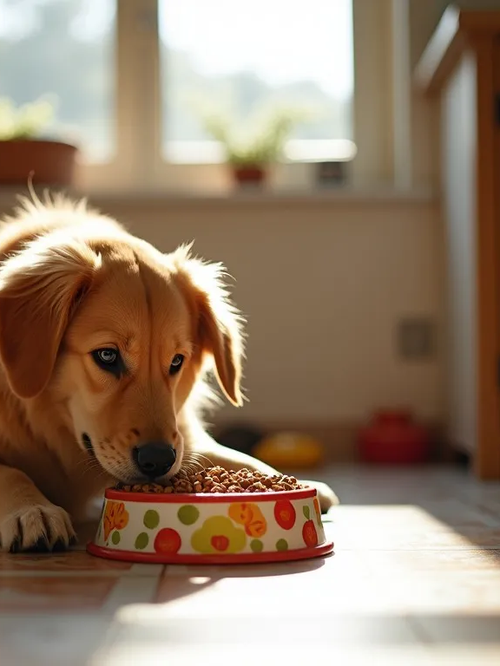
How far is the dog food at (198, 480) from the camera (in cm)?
178.1
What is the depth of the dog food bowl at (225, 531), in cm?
165.8
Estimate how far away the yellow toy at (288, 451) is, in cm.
350.0
